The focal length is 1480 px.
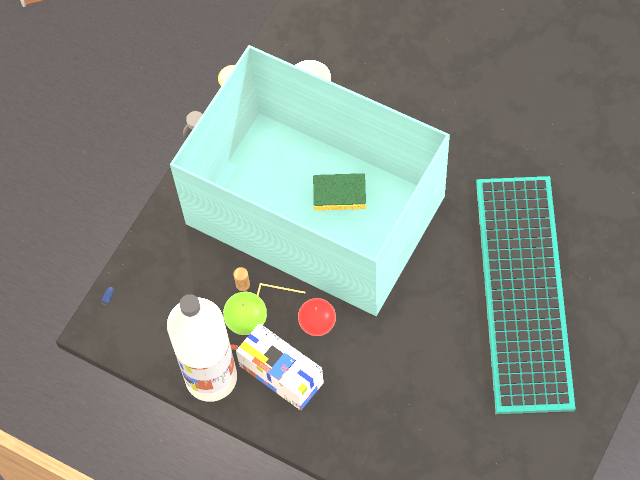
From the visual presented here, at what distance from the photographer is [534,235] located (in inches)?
101.05

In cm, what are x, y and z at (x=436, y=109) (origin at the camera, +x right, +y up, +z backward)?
(21.2, 23.8, -270.4)

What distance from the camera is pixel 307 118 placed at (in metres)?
2.63

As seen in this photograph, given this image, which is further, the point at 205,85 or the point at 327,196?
the point at 205,85

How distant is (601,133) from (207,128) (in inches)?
28.21

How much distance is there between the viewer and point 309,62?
265.6cm

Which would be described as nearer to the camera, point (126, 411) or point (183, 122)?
point (126, 411)

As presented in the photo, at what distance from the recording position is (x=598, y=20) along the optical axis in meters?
2.77

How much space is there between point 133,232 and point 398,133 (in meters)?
0.50

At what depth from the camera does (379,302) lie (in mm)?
2502

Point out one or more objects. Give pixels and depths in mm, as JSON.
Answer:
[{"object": "cylinder", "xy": [241, 279], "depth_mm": 2518}, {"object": "box", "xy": [280, 366], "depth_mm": 2420}]

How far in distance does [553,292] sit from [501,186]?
8.63 inches

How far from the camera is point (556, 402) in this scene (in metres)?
2.43

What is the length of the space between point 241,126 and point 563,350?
0.69m

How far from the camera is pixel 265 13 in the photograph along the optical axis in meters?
3.90

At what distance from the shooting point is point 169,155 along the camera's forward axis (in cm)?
372.9

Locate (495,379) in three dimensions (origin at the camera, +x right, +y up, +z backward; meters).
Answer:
(0.291, -0.231, -2.458)
